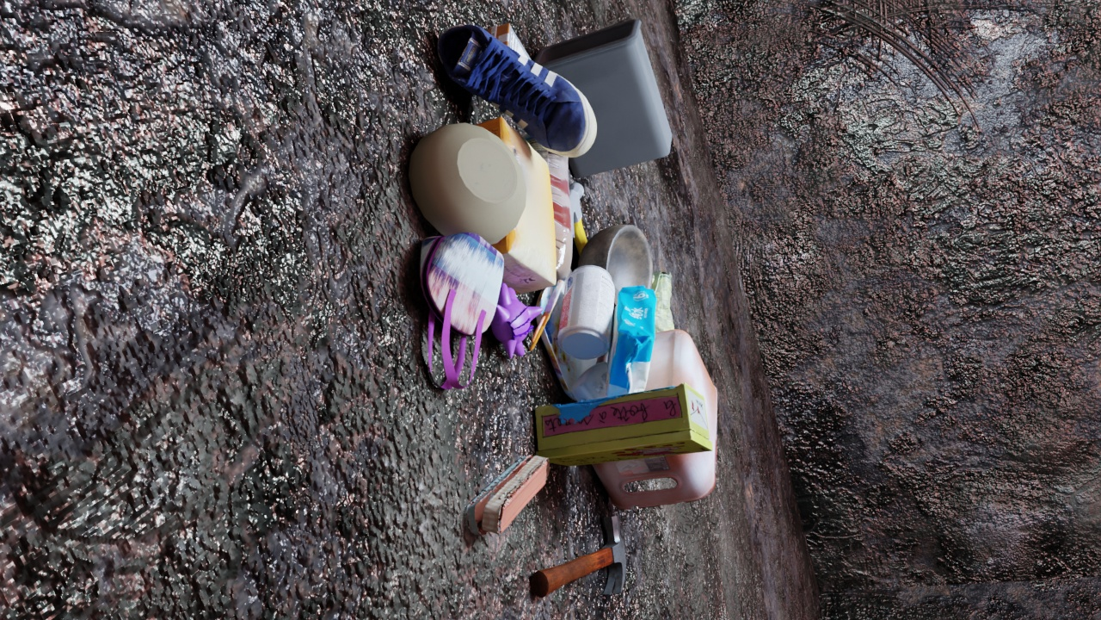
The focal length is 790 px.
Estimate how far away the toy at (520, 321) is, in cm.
102.0
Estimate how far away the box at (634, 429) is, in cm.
108.7
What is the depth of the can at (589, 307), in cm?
120.0
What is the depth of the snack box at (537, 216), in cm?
106.1
